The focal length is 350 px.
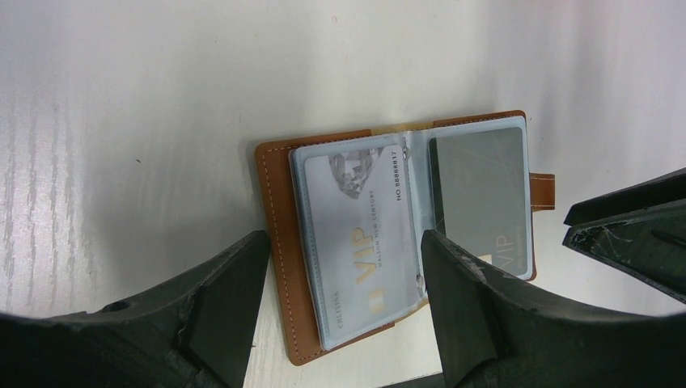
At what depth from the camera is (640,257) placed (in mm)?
164

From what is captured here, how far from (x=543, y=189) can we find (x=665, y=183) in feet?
0.182

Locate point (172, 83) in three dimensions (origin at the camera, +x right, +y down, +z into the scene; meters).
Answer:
(-0.066, -0.042, 0.130)

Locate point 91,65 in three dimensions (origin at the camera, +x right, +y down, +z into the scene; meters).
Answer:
(-0.087, -0.044, 0.117)

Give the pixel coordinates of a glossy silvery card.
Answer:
[356,242]

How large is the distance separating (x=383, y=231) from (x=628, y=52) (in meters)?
0.330

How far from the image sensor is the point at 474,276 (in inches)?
3.64

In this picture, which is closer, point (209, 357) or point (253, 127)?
point (209, 357)

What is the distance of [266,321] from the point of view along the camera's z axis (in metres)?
0.154

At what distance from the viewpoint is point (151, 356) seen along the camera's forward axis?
6.1 centimetres

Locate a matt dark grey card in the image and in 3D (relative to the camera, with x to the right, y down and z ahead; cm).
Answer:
(480, 194), at (7.2, 0.0, 18.9)

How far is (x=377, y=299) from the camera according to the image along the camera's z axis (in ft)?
0.553

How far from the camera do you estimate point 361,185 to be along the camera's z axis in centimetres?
16.0

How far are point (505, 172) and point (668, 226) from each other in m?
0.073

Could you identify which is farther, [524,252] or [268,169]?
[524,252]

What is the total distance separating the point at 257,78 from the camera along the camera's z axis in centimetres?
14.7

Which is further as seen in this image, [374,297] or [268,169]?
[374,297]

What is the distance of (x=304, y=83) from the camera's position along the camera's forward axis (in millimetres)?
158

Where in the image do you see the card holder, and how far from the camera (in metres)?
(277, 242), 0.147 metres

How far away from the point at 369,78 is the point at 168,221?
0.373 feet
